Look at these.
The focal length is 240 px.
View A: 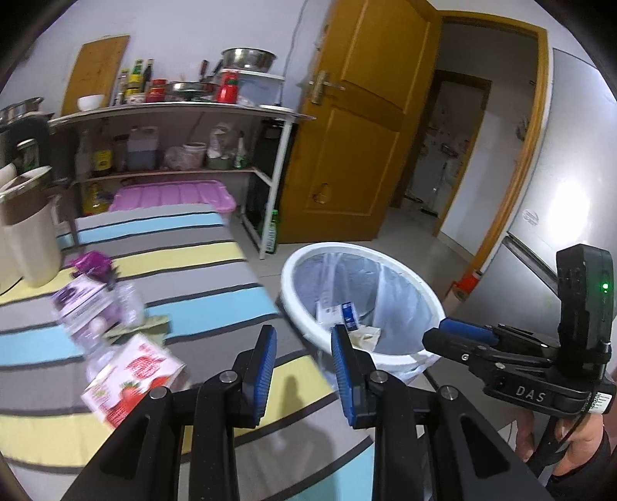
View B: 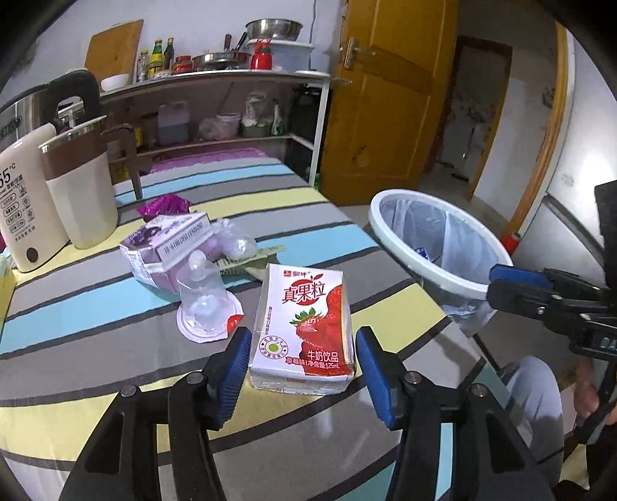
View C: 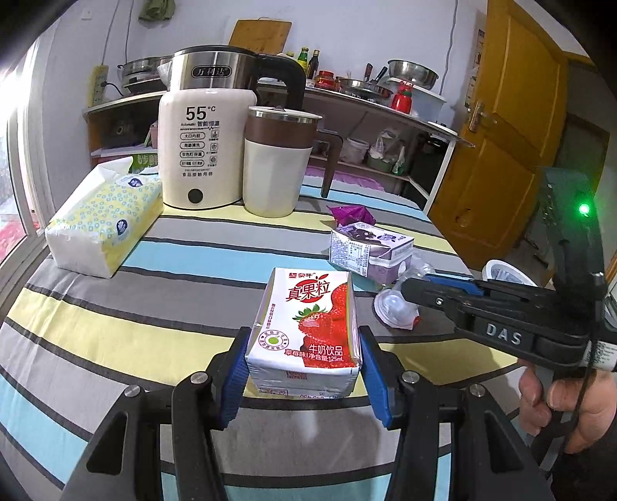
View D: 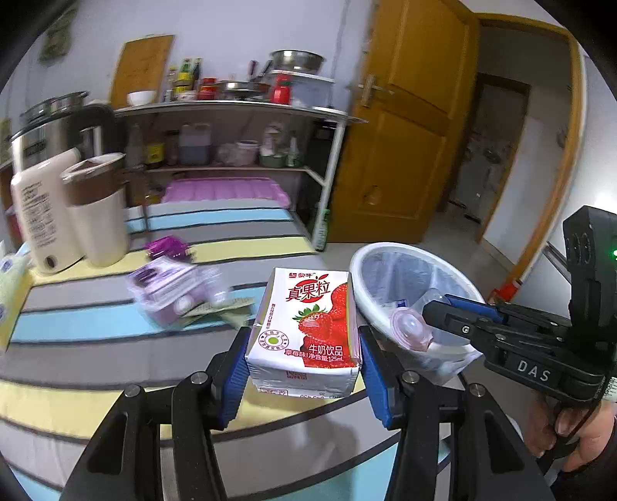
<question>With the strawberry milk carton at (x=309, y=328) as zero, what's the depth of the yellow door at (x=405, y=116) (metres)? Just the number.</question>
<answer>0.873</answer>
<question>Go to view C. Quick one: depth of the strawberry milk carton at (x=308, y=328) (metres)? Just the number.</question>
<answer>0.114</answer>
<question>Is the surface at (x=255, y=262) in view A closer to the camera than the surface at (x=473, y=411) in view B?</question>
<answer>no</answer>
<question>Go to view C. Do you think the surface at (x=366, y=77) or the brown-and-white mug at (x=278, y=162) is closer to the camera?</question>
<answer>brown-and-white mug at (x=278, y=162)</answer>
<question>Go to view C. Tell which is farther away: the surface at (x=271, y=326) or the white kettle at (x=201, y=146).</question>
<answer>white kettle at (x=201, y=146)</answer>
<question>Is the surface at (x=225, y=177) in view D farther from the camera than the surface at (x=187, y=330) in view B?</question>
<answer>yes</answer>
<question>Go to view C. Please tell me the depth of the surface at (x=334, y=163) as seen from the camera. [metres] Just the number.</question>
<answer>0.284</answer>
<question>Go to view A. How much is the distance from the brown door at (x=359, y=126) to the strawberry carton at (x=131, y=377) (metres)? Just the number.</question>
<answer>1.358</answer>
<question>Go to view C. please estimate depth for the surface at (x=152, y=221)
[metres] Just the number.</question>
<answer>0.239</answer>
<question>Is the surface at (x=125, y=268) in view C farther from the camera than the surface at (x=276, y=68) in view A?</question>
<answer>no</answer>
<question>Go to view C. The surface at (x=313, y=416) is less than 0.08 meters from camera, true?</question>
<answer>no</answer>
